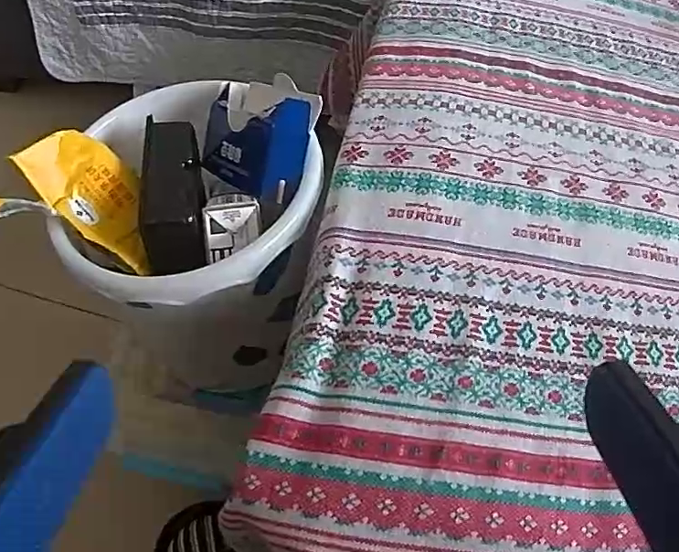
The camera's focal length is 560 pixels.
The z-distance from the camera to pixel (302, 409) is 252 mm.
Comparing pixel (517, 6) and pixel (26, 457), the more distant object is pixel (517, 6).
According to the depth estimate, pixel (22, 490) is 72 mm from the camera.
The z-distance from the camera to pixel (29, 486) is 74 mm.
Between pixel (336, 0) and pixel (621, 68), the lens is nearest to pixel (621, 68).
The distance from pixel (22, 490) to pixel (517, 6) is 526 mm.
